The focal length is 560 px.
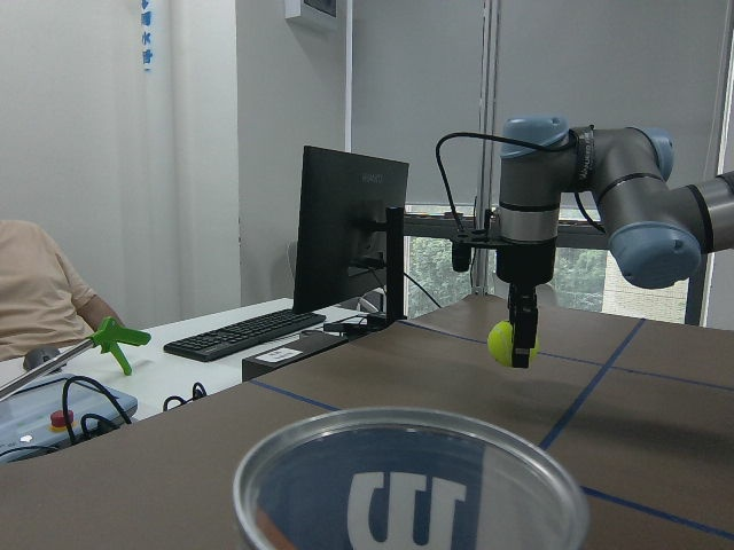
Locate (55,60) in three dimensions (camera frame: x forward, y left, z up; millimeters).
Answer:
(2371, 1511, 919)

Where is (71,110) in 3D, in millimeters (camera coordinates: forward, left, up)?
(2438, 1481, 722)

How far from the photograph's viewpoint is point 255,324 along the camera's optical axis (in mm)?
1448

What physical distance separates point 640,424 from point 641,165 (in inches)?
12.28

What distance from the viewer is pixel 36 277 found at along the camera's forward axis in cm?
156.2

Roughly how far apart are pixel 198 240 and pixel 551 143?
2.32 m

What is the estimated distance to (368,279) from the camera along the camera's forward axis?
130.1cm

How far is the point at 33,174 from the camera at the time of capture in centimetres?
232.7

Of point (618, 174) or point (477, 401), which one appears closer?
point (618, 174)

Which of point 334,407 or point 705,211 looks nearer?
point 705,211

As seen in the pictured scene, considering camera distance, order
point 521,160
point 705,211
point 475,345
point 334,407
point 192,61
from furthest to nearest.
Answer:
point 192,61 > point 475,345 > point 334,407 > point 521,160 > point 705,211

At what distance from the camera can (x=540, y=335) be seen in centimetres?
107.9

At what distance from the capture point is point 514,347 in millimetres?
725

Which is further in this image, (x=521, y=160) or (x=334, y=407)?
(x=334, y=407)

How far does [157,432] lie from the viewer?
0.63 m

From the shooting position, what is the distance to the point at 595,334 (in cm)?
109.3

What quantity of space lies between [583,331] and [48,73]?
2450mm

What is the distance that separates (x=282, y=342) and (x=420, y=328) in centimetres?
39.8

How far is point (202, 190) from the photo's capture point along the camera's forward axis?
8.516ft

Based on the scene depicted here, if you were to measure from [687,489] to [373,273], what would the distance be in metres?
0.89

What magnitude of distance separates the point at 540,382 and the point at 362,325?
0.54 meters

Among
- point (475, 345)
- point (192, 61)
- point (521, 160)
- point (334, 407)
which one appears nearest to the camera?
point (521, 160)

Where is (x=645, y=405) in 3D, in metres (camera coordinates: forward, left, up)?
(0.739, -0.312, -0.173)
